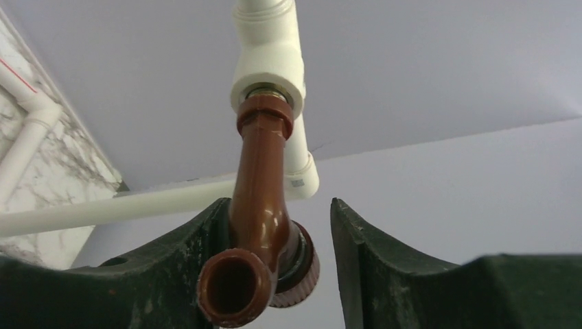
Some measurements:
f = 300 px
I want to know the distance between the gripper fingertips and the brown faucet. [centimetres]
7 centimetres.
